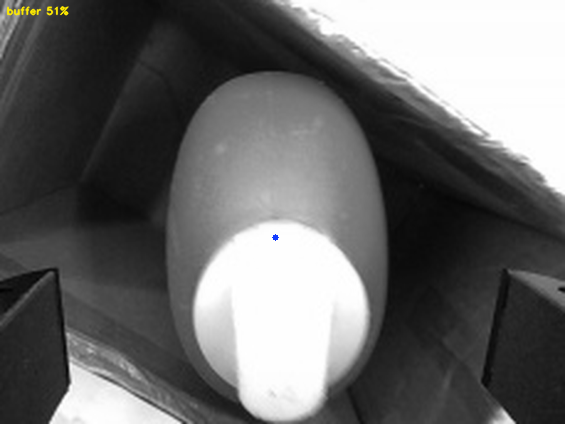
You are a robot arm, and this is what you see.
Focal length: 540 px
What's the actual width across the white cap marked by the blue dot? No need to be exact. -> 33 mm
